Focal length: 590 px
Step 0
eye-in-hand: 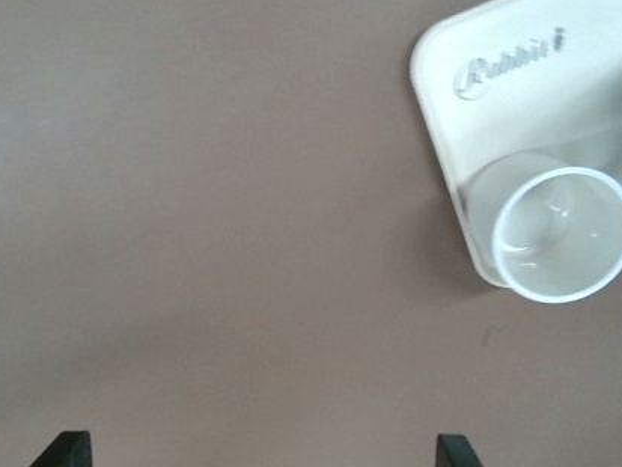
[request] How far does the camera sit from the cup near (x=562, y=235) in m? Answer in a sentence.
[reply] I'd estimate 0.477 m.
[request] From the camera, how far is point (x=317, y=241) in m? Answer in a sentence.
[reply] Point (x=317, y=241) sits about 0.479 m away.
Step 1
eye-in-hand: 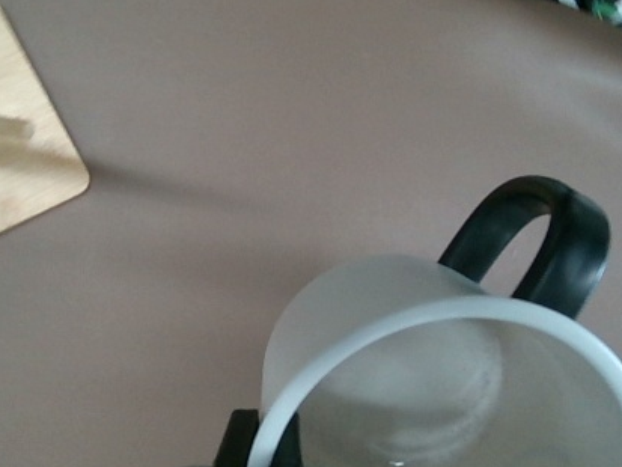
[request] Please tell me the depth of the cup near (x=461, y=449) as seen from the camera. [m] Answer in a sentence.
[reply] That's 0.208 m.
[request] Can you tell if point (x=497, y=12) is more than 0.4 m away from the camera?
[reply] yes
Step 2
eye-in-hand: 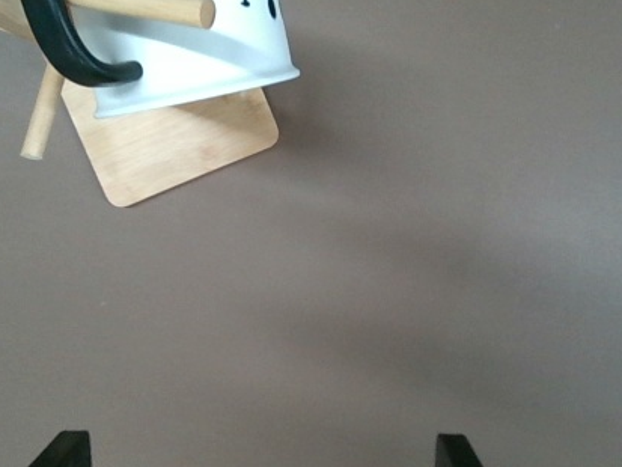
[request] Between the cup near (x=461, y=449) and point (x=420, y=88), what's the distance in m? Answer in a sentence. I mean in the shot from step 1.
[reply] I'd say 0.395 m.
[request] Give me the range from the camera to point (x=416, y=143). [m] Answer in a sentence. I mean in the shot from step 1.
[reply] The camera is 0.540 m from point (x=416, y=143).
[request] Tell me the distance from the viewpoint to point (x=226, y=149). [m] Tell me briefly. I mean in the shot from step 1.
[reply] Estimated at 0.489 m.
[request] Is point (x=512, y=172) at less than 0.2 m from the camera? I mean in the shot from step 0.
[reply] no
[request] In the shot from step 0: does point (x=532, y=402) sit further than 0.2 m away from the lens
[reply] yes
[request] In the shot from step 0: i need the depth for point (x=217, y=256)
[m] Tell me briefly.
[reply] Somewhere near 0.480 m.
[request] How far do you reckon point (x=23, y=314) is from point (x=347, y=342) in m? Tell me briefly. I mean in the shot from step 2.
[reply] Around 0.296 m.
